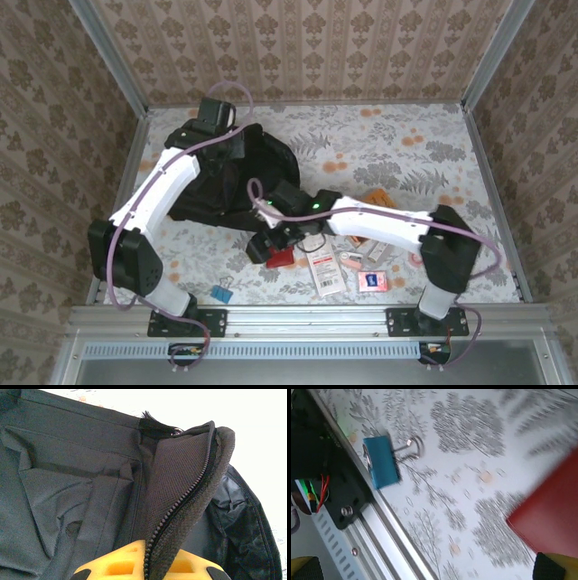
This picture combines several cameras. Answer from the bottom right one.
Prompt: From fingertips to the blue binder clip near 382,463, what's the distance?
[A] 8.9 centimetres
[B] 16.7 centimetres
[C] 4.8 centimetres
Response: B

